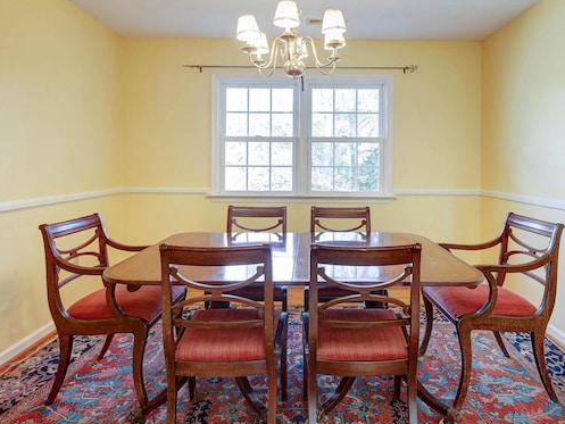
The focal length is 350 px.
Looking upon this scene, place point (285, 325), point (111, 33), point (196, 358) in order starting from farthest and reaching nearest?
point (111, 33)
point (285, 325)
point (196, 358)

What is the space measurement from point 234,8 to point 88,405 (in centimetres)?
284

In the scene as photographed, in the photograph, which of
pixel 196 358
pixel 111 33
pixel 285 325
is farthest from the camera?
pixel 111 33

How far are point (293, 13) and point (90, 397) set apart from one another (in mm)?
2223

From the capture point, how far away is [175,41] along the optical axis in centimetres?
353

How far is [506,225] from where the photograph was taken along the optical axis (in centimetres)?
206

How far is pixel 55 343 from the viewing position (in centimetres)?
256

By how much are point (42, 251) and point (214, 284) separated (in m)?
1.81

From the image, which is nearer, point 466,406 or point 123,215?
point 466,406

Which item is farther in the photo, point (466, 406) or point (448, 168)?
point (448, 168)

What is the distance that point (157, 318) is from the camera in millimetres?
1854

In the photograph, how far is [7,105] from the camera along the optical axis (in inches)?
91.3

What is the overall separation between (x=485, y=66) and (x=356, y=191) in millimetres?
1760

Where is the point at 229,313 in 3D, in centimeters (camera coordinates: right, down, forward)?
(-26, 50, 177)

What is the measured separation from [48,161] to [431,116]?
3333 mm

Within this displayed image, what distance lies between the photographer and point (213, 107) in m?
3.54

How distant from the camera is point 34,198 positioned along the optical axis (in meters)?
2.57

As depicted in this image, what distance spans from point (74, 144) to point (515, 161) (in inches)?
146

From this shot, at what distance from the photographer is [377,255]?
1268mm

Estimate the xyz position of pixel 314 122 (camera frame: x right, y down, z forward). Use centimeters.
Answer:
(34, -92, 356)

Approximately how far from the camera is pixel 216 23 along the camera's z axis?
3.12 m

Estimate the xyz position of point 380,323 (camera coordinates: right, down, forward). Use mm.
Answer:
(394, 445, 1379)

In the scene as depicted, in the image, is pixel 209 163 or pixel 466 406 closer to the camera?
pixel 466 406
